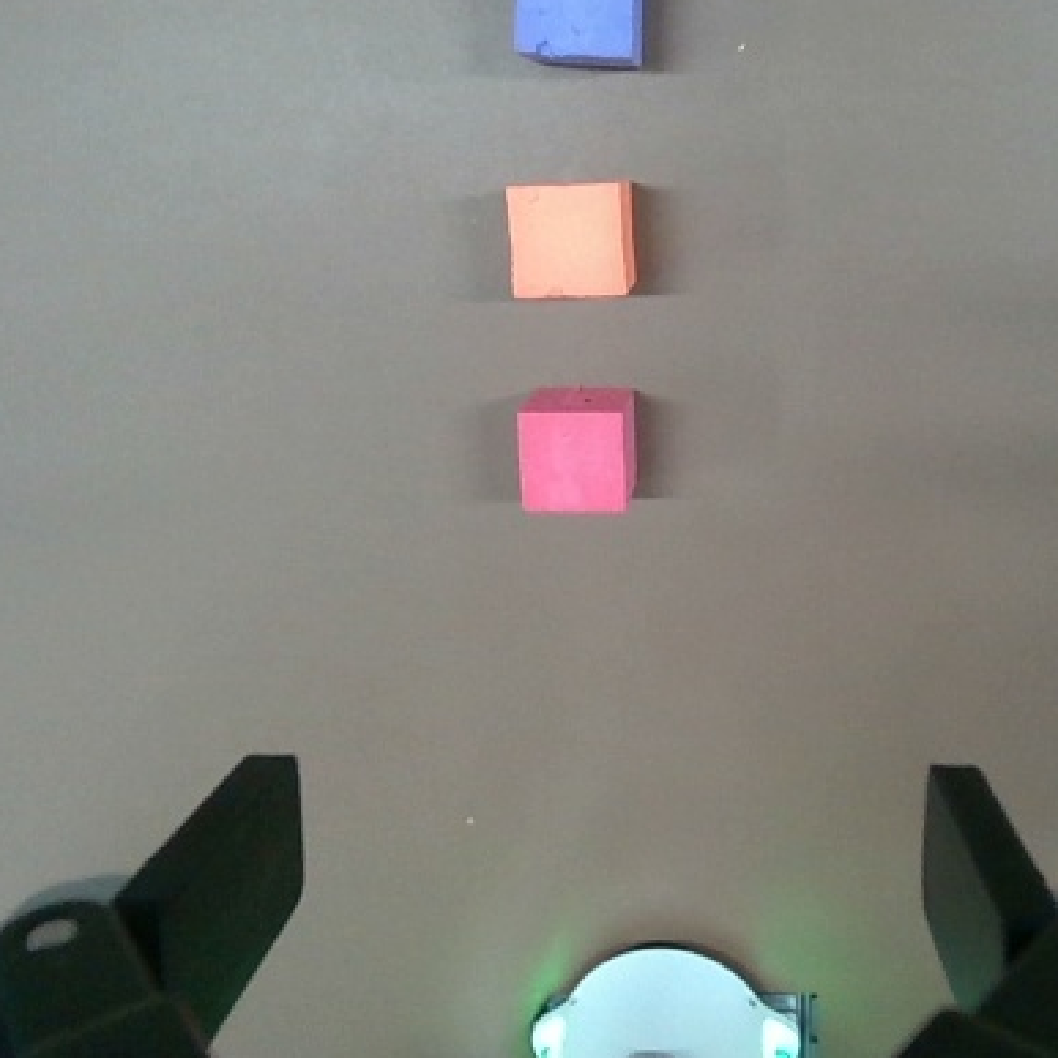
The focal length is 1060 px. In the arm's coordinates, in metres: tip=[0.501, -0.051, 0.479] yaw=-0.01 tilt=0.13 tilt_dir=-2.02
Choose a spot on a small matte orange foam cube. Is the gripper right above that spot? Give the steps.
Small matte orange foam cube: pixel (572, 241)
Going straight down, the gripper lands at: (707, 363)
Gap right in the image ≈ -0.069 m
Gap up in the image ≈ 0.075 m
Image right, in the arm's axes = (cos(yaw), sin(yaw)) = (cos(-0.01), sin(-0.01)) = (1.000, -0.010)
Image up, in the arm's axes = (-sin(yaw), cos(yaw)) = (0.010, 1.000)
Move = gap right · image right + gap up · image up = -0.069 · (1.000, -0.010) + 0.075 · (0.010, 1.000) = (-0.068, 0.076) m
New position = tip + move = (0.501, -0.051) + (-0.068, 0.076) = (0.433, 0.025) m
Distance to move = √((-0.068)² + 0.076²) = 0.102 m
Lined up (within 0.02 m)? 0.102 ≥ 0.02, so no
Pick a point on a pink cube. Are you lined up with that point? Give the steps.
Pink cube: pixel (578, 433)
Going straight down, the gripper lands at: (707, 363)
Gap right in the image ≈ -0.071 m
Gap up in the image ≈ -0.031 m
Image right, in the arm's axes = (cos(yaw), sin(yaw)) = (cos(-0.01), sin(-0.01)) = (1.000, -0.010)
Image up, in the arm's axes = (-sin(yaw), cos(yaw)) = (0.010, 1.000)
Move = gap right · image right + gap up · image up = -0.071 · (1.000, -0.010) + (-0.031) · (0.010, 1.000) = (-0.071, -0.030) m
New position = tip + move = (0.501, -0.051) + (-0.071, -0.030) = (0.430, -0.081) m
Distance to move = √((-0.071)² + (-0.030)²) = 0.077 m
Lined up (within 0.02 m)? 0.077 ≥ 0.02, so no
